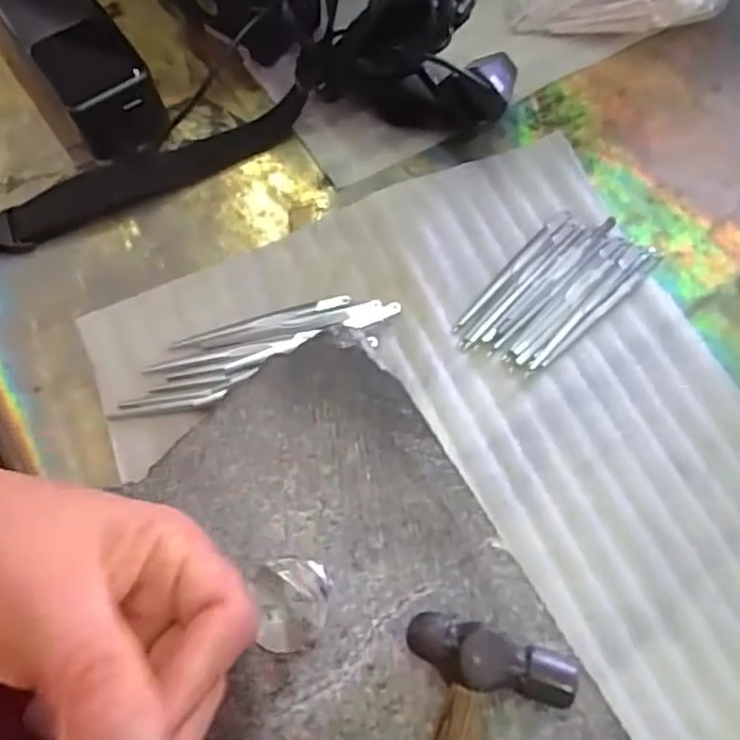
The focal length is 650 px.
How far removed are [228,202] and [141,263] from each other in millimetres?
64

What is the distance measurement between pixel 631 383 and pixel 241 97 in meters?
0.30

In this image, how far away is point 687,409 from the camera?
1.173 feet

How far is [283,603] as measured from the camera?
0.26 meters

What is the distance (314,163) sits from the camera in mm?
407

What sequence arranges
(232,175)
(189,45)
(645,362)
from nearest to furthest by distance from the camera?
(645,362)
(232,175)
(189,45)

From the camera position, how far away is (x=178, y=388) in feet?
1.19

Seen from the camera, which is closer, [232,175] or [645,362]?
[645,362]

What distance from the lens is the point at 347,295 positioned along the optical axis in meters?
0.38

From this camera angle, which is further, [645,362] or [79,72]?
[79,72]

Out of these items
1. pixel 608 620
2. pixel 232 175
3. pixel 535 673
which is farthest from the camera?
pixel 232 175

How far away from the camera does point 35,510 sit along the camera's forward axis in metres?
0.21

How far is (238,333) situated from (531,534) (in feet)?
0.63

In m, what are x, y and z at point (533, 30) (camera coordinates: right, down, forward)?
(0.115, -0.239, 0.442)

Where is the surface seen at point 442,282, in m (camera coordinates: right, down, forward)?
(0.043, -0.052, 0.383)

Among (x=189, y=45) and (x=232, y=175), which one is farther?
(x=189, y=45)

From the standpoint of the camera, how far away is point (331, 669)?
0.881 ft

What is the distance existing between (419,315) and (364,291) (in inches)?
1.37

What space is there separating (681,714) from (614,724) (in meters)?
0.08

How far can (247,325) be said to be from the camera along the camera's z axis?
1.224 ft

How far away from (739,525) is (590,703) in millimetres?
138

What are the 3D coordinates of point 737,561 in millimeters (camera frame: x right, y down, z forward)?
(187, 97, 331)

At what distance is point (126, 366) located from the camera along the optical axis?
0.36 m
